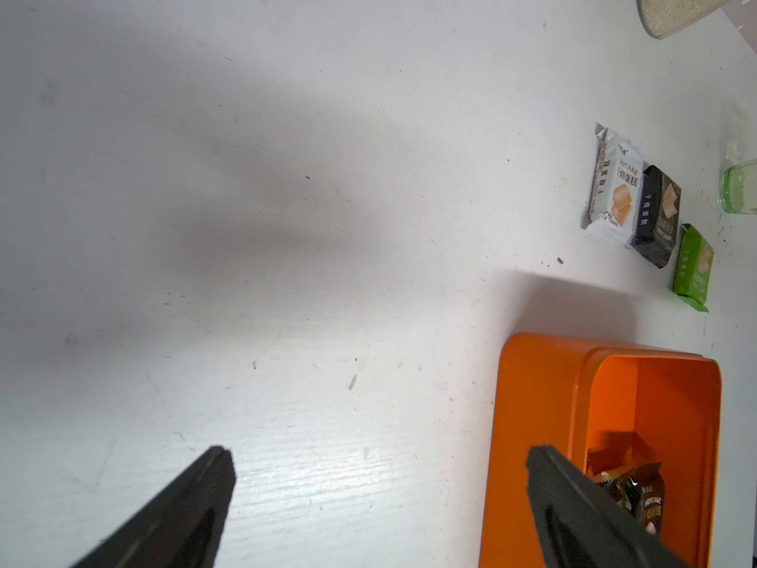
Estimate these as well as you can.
Along the gripper's pointing direction, the white packet at 619,162 lies ahead of the fingertips by 20.9 centimetres.
The Euclidean distance from the gripper fingertips to the orange storage box at 587,397 is 13.0 centimetres.
The horizontal and vertical correction to target the white packet at 619,162 is 19.3 centimetres right and 5.0 centimetres up.
Taken left-right from the claw, the green packet at 695,259 is located 32.6 centimetres right.
Depth-wise, along the approach, the green packet at 695,259 lies in front of the fingers by 24.2 centimetres.
